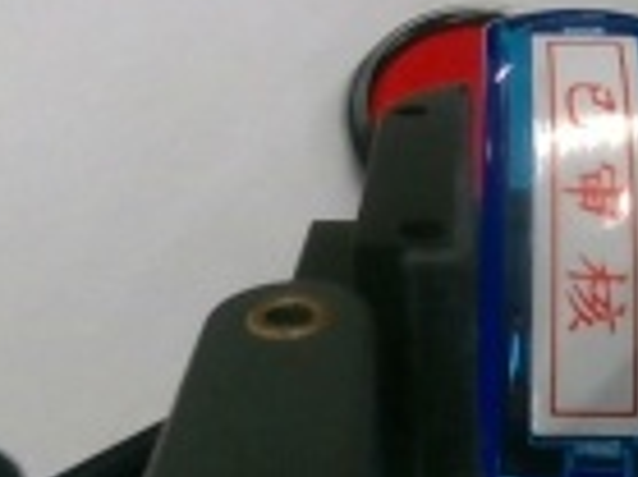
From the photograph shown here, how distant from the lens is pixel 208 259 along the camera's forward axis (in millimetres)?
242

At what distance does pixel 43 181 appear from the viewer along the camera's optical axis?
0.258 m

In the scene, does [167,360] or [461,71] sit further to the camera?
[461,71]

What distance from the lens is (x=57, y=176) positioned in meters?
0.259

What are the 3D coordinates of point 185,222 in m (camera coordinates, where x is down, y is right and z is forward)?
(-0.004, -0.030, 0.248)

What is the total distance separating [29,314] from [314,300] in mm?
169

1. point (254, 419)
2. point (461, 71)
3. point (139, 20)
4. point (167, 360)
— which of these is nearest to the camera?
point (254, 419)

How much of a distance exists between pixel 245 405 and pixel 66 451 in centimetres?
15.9

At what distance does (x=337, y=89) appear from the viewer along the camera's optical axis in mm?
266

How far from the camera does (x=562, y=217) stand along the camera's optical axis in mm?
83

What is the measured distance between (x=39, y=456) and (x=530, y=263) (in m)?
0.160

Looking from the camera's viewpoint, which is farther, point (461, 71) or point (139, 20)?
point (139, 20)

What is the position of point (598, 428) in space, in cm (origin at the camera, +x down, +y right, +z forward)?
(1.6, 2.4, 8.2)

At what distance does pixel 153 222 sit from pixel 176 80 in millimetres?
44

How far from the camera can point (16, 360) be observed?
0.233 meters

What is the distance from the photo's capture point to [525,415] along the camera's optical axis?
84 mm

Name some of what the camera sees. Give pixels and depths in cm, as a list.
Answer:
- blue stamp (589, 268): 8.2 cm

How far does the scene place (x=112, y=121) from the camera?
0.874 feet
